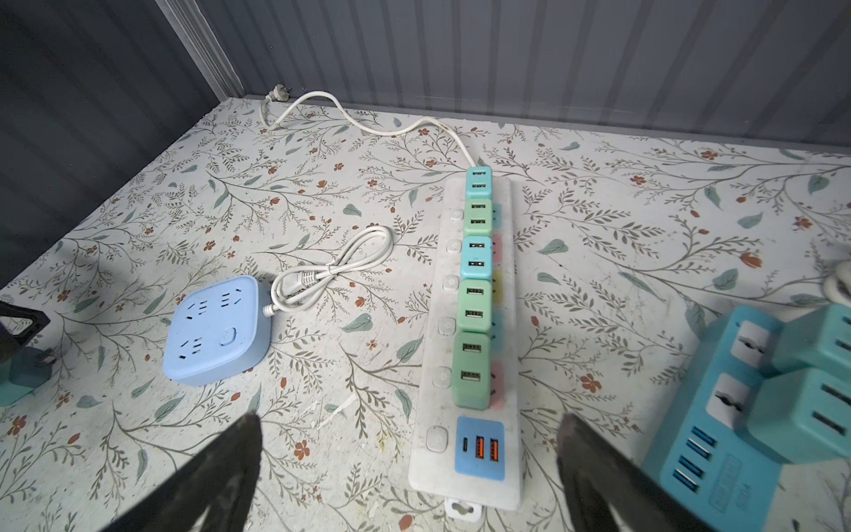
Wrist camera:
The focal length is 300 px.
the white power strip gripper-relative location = right: 2 cm; down: 13 cm; forward: 6 cm
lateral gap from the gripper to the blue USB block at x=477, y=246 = right: 6 cm
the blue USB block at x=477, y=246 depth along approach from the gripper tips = 17 cm
